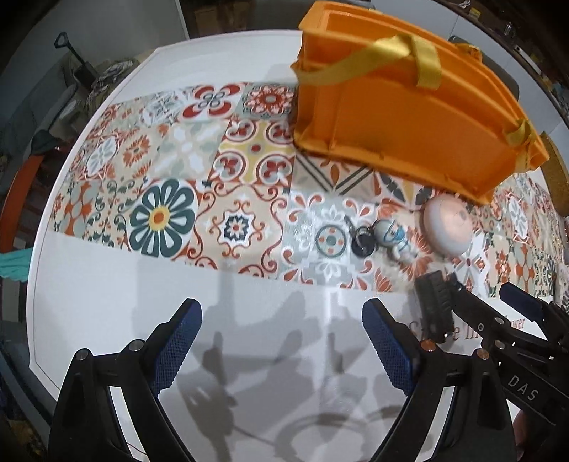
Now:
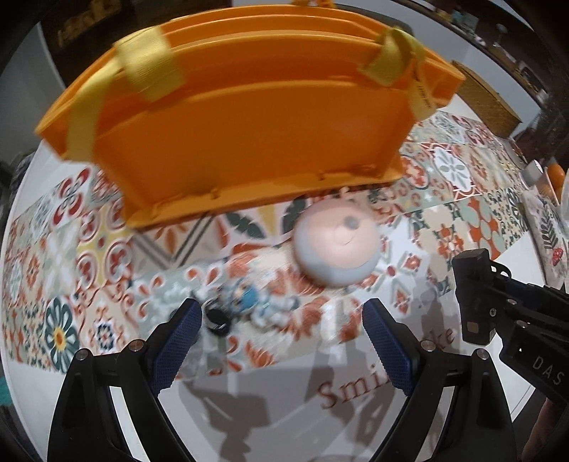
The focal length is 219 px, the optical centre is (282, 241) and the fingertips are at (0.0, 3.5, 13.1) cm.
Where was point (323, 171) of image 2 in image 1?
[448, 176]
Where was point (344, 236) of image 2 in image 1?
[459, 221]
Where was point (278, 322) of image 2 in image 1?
[406, 261]
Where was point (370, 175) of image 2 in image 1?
[472, 193]
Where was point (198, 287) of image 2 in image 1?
[353, 215]
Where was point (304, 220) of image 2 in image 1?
[438, 201]
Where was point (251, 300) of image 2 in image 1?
[401, 236]
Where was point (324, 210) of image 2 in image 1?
[448, 200]
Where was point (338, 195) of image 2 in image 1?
[453, 196]
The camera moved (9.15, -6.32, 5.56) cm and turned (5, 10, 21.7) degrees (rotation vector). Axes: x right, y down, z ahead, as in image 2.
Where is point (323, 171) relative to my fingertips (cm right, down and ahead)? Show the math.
Match in image 1: (448, 176)
Lens distortion: too large to triangulate
Estimated depth ≈ 19.1 cm
Right of the camera ≈ 3.8 cm
Down from the camera ≈ -6.5 cm
Offset = (right, down, depth) − fingertips = (3.8, -6.5, 19.1) − (0.0, 3.5, 13.1) = (3.8, -10.0, 6.0) cm
Between the fingers? no
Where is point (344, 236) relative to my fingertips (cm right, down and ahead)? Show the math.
Match in image 1: (459, 221)
Lens distortion: too large to triangulate
Estimated depth ≈ 15.2 cm
Right of the camera ≈ 4.5 cm
Down from the camera ≈ -0.4 cm
Offset = (right, down, depth) − fingertips = (4.5, -0.4, 15.2) − (0.0, 3.5, 13.1) = (4.5, -3.9, 2.1) cm
Between the fingers? no
